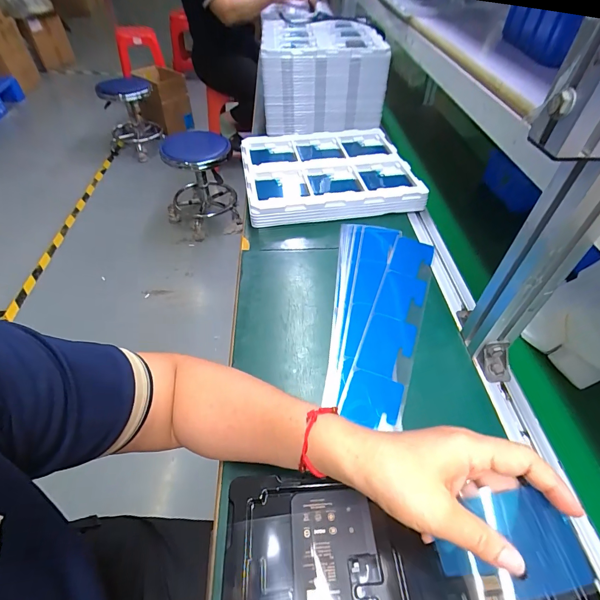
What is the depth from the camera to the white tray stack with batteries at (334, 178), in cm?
69.0
